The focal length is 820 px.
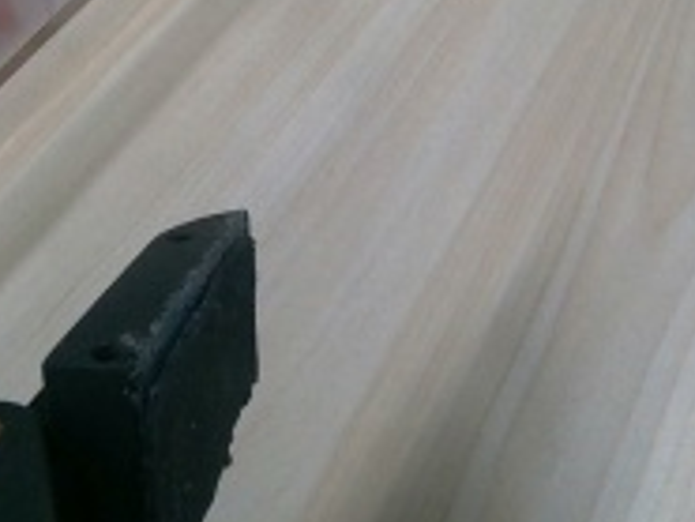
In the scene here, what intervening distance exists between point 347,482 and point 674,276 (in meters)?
0.079

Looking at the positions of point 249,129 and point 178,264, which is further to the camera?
point 249,129

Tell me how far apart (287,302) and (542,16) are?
0.310ft

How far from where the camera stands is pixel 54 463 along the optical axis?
71 mm

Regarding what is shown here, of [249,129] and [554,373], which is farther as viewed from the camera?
[249,129]

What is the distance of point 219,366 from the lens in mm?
88

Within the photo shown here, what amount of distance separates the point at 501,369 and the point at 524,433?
13 mm

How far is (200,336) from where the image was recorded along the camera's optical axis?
82mm

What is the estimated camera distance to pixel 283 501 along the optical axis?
14.5 cm

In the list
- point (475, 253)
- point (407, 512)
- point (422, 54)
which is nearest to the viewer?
point (407, 512)

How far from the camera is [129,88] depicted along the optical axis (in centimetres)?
18.0

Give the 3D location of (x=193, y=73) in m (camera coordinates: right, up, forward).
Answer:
(-0.033, 0.041, 0.182)

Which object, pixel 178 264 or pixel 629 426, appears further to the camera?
pixel 629 426

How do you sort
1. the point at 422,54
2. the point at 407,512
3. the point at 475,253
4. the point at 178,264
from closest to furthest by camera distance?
the point at 178,264 → the point at 407,512 → the point at 475,253 → the point at 422,54

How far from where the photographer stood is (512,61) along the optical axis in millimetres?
186

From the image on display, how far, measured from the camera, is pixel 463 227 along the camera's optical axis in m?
0.168

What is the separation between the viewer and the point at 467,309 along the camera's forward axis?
6.32 inches

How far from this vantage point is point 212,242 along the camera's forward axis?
0.091m

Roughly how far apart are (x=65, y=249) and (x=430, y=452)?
0.262 ft

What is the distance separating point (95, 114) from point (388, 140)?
6.2 centimetres

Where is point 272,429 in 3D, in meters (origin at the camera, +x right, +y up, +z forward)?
(-0.013, -0.030, 0.150)

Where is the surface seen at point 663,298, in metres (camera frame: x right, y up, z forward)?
(0.065, -0.008, 0.162)

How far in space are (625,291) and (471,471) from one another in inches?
1.93
